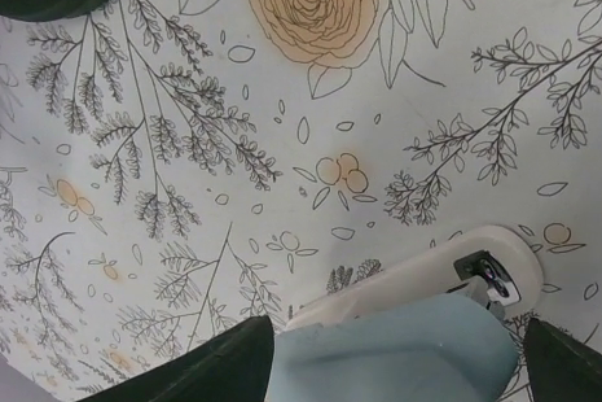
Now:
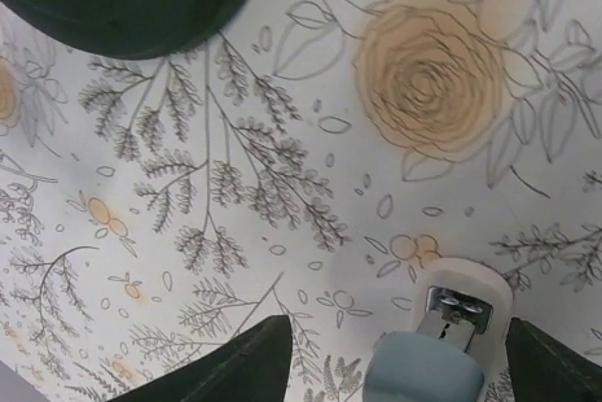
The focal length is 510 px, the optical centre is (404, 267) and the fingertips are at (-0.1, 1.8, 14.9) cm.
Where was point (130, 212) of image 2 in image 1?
[91, 187]
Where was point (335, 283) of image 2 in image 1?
[279, 224]
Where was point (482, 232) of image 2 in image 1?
[394, 139]
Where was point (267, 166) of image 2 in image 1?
[194, 111]
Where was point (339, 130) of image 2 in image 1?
[247, 58]
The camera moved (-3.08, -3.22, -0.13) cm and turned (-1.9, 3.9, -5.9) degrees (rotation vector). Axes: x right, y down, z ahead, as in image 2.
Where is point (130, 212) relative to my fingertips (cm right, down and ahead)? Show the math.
In image 1: (91, 187)
Lens distortion: small
Corrected for the turn = (91, 187) rotated by (1.9, -3.9, 5.9) degrees = (50, 130)
Shift in y = 130 - 212 = -82 px
Pixels from centre = 130 - 267 = -137 px
Depth = (focal length × move down - pixels from centre × move ahead) / shift = (510 × (-3.22) - (-137) × (-0.13)) / (-82) = (-1642.2 - 17.81) / (-82) = -1660.01 / (-82) = 20.2 cm
Right of the camera = (x - centre x) × depth / focal length = (130 - 404) × 20.2 / 510 = -10.9 cm
Down from the camera = (y - centre y) × depth / focal length = (212 - 267) × 20.2 / 510 = -2.2 cm
From the fingertips = (right, down, depth) - fingertips = (-10.9, -2.2, 20.2) - (-0.1, 1.8, 14.9) = (-10.8, -4.0, 5.3) cm
Between the fingers? no
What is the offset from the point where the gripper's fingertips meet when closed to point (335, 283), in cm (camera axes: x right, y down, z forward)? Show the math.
In image 1: (279, 224)
Lens distortion: small
Corrected for the turn = (279, 224) rotated by (1.9, -3.9, 5.9) degrees = (247, 191)
Shift in y = 191 - 283 = -92 px
Pixels from centre = 191 - 267 = -76 px
Depth = (focal length × move down - pixels from centre × move ahead) / shift = (510 × (-3.22) - (-76) × (-0.13)) / (-92) = (-1642.2 - 9.88) / (-92) = -1652.08 / (-92) = 18.0 cm
Right of the camera = (x - centre x) × depth / focal length = (335 - 404) × 18.0 / 510 = -2.4 cm
Down from the camera = (y - centre y) × depth / focal length = (283 - 267) × 18.0 / 510 = 0.6 cm
From the fingertips = (right, down, depth) - fingertips = (-2.4, 0.6, 18.0) - (-0.1, 1.8, 14.9) = (-2.3, -1.2, 3.1) cm
Between the fingers? no
